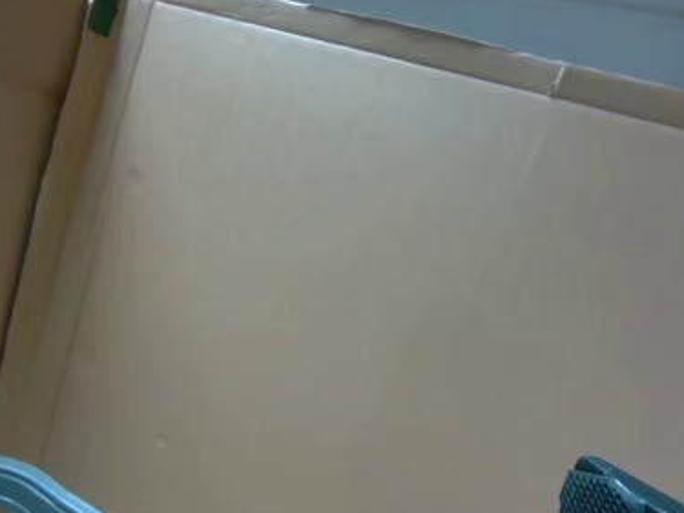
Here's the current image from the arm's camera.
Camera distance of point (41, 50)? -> around 642 mm
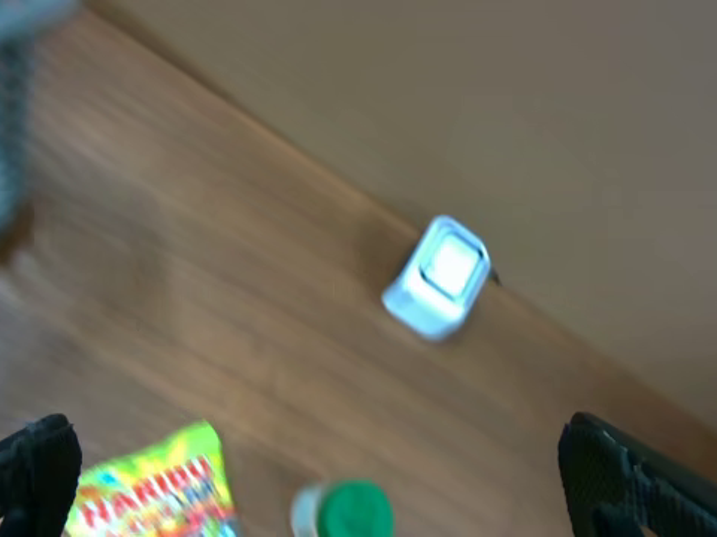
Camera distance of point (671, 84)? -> around 474 mm
